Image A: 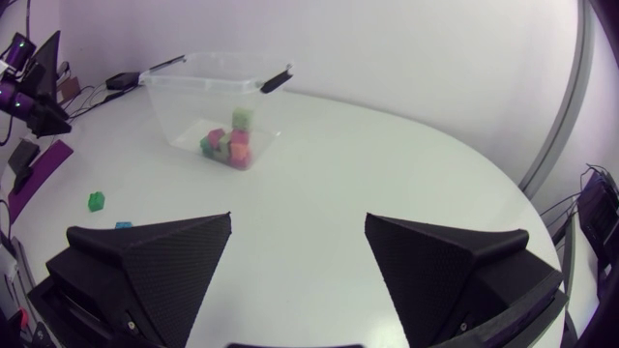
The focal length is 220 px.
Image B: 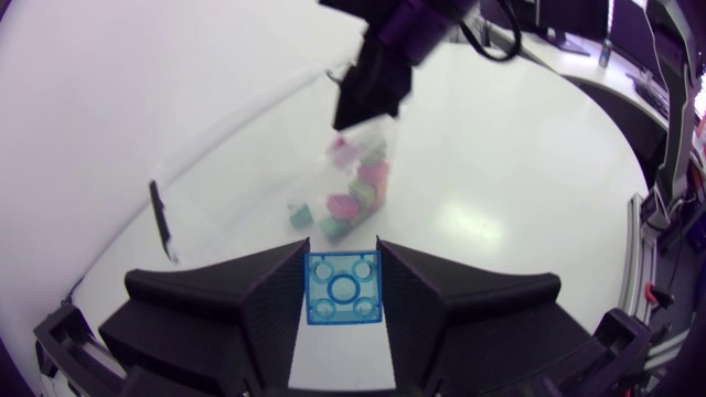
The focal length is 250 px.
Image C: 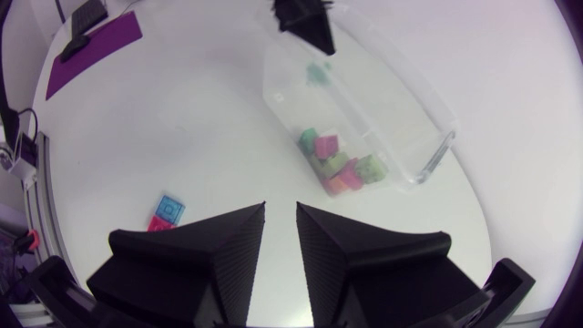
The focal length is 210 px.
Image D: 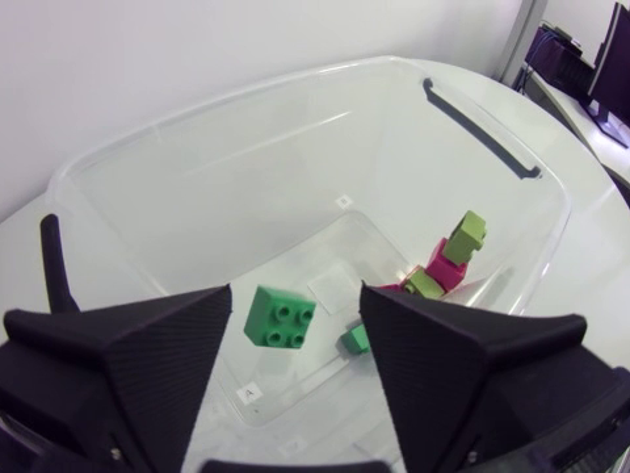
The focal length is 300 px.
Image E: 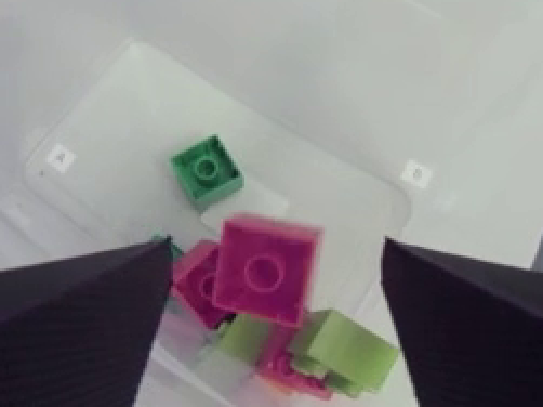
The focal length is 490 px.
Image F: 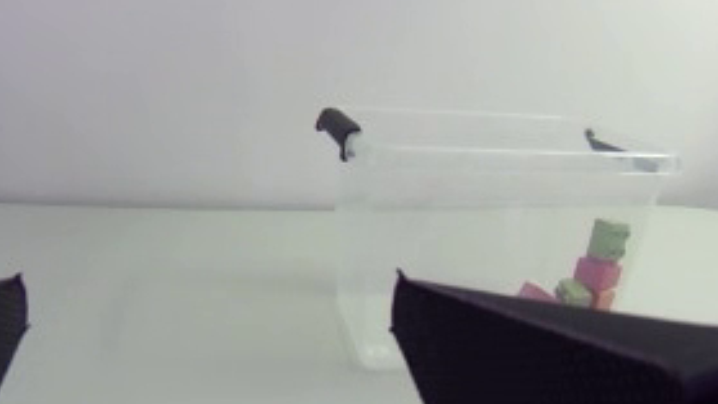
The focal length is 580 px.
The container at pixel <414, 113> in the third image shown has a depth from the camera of 27.6 centimetres.
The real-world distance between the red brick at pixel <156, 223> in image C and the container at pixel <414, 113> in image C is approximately 41.1 centimetres.
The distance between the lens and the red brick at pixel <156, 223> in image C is 22.7 centimetres.
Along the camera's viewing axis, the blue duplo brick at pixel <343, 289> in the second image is 9.3 centimetres out.
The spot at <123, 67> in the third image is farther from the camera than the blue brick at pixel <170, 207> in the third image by 9.6 centimetres.
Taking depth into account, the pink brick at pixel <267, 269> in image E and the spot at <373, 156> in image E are 14.7 centimetres apart.
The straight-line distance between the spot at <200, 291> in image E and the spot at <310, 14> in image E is 14.2 centimetres.
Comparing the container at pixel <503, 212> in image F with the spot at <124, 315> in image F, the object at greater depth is the spot at <124, 315> in image F.
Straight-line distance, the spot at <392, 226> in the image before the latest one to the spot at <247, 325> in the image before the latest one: 12.2 centimetres.
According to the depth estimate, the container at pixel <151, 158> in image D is 14.4 centimetres from the camera.
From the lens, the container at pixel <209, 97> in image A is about 30.8 centimetres away.
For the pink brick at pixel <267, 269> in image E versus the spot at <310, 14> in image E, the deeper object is the spot at <310, 14> in image E.
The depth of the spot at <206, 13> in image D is 30.5 centimetres.
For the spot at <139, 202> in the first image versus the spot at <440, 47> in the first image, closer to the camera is the spot at <139, 202> in the first image.
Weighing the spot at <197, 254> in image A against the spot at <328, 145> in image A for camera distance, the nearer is the spot at <197, 254> in image A.
